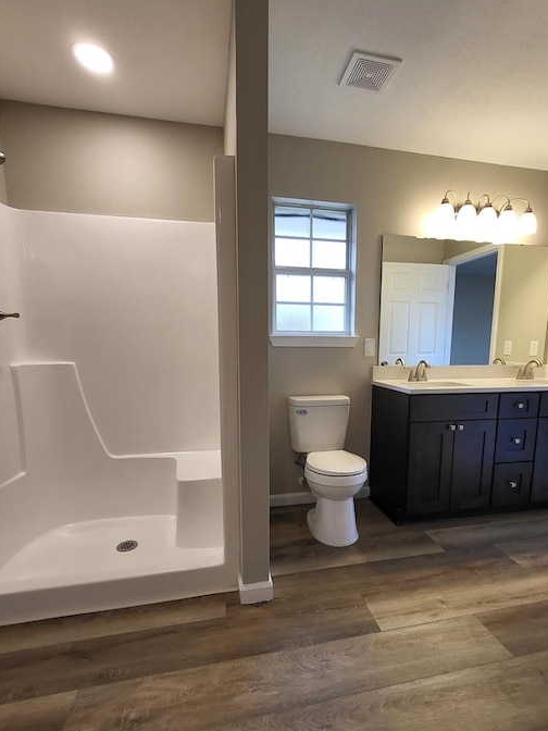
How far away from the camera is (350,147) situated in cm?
234

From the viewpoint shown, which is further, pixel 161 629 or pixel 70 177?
pixel 70 177

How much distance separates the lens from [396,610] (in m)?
1.35

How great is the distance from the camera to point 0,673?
114 cm

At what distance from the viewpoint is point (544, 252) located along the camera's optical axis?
2.59 meters

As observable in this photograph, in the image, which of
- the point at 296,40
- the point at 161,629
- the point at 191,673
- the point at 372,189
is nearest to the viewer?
the point at 191,673

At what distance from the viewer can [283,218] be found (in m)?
2.36

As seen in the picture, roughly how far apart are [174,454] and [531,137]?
9.60 ft

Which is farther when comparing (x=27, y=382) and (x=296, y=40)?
(x=27, y=382)

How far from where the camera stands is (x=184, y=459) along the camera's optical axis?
201 cm

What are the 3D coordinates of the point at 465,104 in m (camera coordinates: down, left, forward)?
(-1.38, -1.04, 1.94)

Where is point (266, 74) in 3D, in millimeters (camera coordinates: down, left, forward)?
(-1041, 16, 1362)

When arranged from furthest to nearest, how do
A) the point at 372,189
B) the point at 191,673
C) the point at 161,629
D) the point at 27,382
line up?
the point at 372,189 > the point at 27,382 > the point at 161,629 > the point at 191,673

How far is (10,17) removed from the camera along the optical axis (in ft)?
5.17

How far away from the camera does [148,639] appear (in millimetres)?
1256

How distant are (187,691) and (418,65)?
2681 mm

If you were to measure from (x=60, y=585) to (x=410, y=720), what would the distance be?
1.34 meters

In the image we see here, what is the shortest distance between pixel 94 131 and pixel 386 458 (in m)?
2.58

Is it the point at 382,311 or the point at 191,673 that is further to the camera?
the point at 382,311

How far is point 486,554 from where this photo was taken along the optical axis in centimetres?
172

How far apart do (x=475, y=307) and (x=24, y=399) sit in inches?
114

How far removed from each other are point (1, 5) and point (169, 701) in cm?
257

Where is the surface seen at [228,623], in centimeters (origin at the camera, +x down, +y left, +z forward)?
(103, 17, 132)
